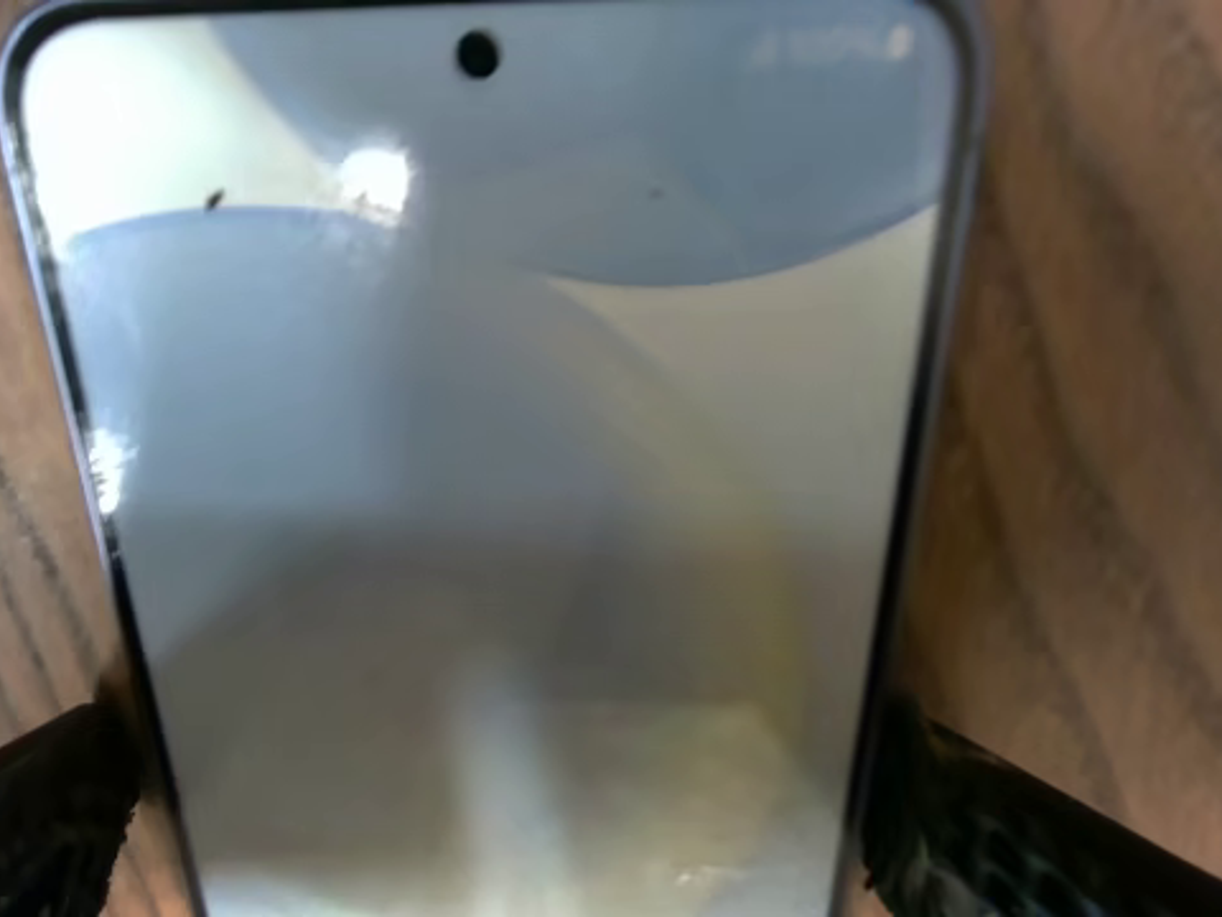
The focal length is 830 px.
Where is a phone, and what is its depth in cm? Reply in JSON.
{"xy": [492, 263], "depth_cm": 7.0}
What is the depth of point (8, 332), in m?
0.079
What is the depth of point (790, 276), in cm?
7.2
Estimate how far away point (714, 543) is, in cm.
8.1
